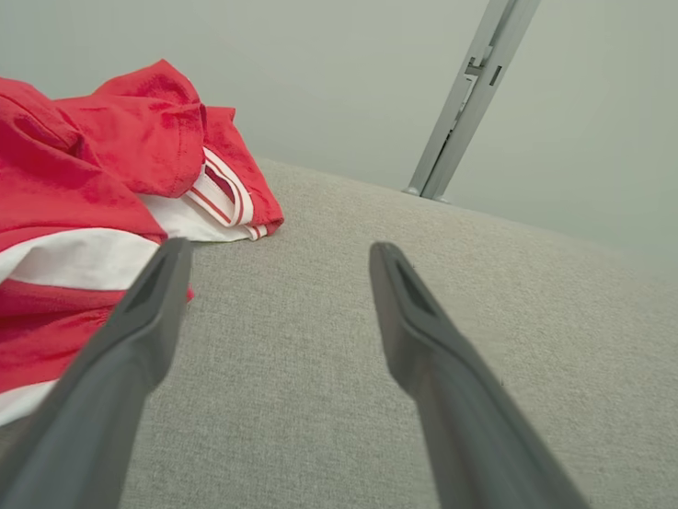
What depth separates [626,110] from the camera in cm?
86.7

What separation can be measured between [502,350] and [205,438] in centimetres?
21.9

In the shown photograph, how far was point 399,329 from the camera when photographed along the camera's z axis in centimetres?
8.6

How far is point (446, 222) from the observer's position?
503 mm

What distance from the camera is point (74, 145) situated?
0.225m

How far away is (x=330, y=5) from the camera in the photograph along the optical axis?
2.401 feet

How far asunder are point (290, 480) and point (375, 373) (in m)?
0.088

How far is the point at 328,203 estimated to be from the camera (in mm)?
449

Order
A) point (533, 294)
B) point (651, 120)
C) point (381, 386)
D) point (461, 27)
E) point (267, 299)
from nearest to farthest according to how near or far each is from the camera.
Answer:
point (381, 386), point (267, 299), point (533, 294), point (461, 27), point (651, 120)

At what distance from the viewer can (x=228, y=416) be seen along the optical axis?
23.0 cm

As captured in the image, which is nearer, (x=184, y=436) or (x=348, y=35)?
(x=184, y=436)

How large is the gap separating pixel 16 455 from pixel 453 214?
0.511 m

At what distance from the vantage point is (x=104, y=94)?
1.016ft

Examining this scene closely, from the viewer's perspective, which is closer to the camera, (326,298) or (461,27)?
(326,298)

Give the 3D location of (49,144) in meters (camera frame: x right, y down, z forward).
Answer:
(-0.150, -0.057, 0.211)

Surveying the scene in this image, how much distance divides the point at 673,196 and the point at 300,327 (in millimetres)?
968

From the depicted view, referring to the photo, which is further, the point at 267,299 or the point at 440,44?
the point at 440,44

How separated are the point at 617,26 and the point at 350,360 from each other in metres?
0.807

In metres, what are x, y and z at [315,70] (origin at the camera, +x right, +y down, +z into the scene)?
(-0.041, -0.329, 0.788)

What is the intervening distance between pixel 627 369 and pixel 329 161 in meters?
0.622

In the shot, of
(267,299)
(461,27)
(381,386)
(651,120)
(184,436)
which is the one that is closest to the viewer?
(184,436)

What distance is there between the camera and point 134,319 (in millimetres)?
76

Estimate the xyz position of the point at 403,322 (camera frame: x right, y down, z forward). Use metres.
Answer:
(0.011, 0.012, 0.085)
